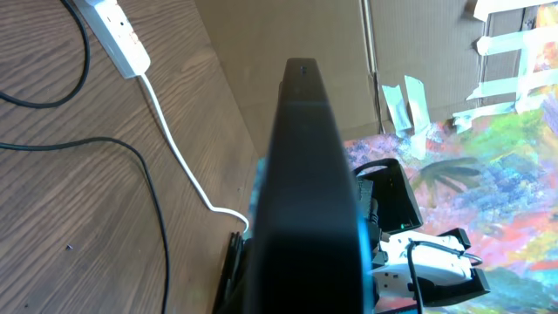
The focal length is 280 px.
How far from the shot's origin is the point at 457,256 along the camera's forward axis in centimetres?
42.0

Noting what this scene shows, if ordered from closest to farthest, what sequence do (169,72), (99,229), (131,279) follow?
(99,229)
(131,279)
(169,72)

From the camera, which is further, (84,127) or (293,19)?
(293,19)

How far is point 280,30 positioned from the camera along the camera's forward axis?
0.792 m

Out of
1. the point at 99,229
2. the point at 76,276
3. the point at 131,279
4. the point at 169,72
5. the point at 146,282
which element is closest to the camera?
the point at 76,276

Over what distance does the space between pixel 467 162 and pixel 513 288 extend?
972 millimetres

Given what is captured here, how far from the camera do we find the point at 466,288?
16.65 inches

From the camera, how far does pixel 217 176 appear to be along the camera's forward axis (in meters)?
0.675

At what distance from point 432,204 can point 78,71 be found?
123.6cm

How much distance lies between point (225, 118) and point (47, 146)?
0.524 metres

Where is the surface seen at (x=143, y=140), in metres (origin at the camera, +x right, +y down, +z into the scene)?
(-0.215, -0.026, 0.446)

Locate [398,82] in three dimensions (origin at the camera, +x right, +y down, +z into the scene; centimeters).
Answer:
(36.2, -23.0, 86.4)

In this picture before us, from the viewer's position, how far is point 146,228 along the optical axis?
41.3 centimetres

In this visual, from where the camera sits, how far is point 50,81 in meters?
0.315

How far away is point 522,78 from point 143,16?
40.55 inches

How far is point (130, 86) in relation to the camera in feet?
1.453

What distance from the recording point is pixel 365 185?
243mm

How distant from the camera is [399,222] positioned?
0.243 metres

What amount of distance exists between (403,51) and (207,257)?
749mm

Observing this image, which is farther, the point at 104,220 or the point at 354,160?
the point at 354,160

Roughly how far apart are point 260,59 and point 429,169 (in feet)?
2.420

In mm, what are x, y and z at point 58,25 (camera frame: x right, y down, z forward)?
(-268, -160, 341)

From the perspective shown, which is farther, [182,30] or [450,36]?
[450,36]
